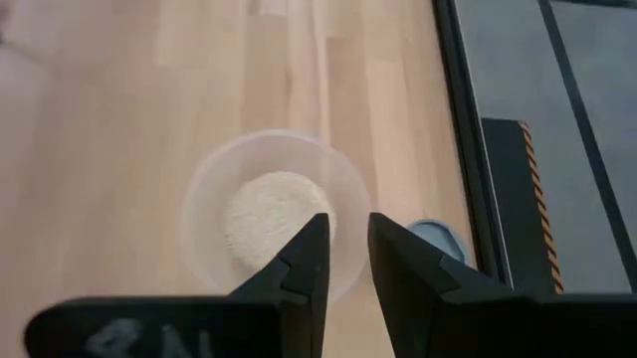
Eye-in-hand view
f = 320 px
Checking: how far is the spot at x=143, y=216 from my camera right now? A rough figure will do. Close to 0.29m.
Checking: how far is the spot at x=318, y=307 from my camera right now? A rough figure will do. Close to 0.07m.
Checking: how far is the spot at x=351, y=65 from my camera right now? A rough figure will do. Close to 0.38m.
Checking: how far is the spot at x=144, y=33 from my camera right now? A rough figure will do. Close to 0.35m.
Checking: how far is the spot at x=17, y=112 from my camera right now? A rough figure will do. Close to 0.31m.
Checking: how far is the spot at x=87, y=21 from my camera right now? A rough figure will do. Close to 0.35m.
